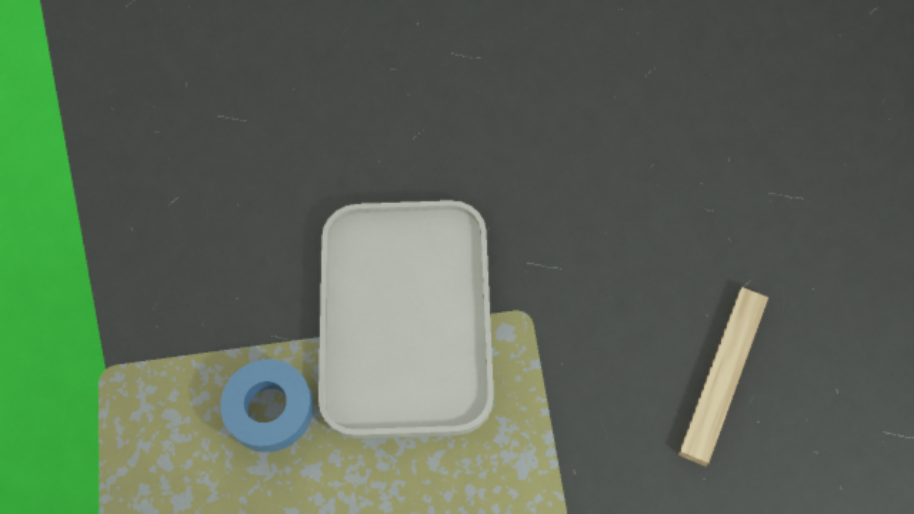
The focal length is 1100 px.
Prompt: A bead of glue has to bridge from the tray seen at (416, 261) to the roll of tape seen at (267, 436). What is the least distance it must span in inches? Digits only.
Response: 0.2

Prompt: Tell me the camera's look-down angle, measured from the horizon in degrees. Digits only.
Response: 66

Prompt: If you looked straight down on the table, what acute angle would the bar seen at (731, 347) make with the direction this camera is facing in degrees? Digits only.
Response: 27

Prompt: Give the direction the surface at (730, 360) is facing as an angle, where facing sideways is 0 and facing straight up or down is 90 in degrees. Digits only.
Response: 90

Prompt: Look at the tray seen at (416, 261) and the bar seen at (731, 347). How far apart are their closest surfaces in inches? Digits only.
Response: 5.6

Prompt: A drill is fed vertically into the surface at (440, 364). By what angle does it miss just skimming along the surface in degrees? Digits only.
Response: 90

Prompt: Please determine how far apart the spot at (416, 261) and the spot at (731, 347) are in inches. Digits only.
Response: 10.0

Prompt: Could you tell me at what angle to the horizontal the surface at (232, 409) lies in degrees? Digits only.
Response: 0

